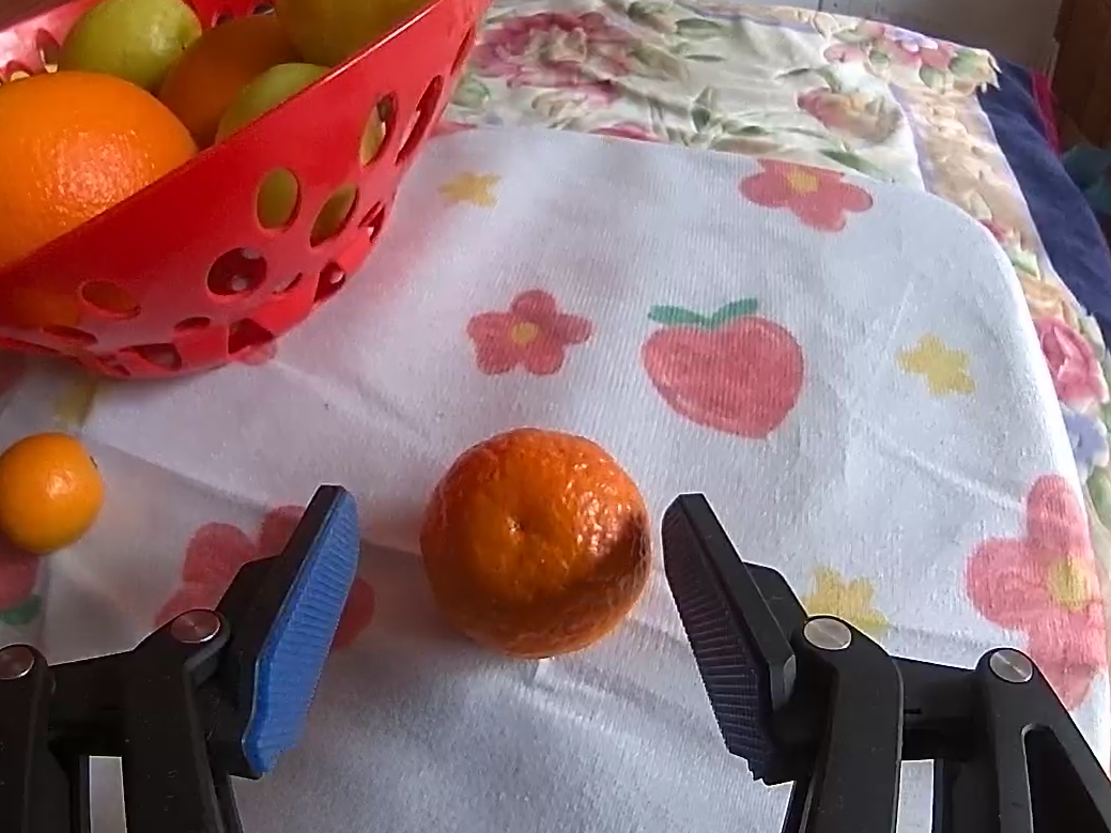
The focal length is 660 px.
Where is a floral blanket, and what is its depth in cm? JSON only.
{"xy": [696, 60], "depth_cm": 92.4}
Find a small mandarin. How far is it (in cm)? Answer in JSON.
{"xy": [46, 493], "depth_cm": 13.8}
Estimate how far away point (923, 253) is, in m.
0.208
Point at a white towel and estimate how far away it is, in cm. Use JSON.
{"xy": [795, 218], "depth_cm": 22.5}
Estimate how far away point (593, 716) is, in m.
0.120
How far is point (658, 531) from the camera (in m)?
0.148
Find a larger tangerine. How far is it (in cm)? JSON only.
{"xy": [534, 539], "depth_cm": 11.1}
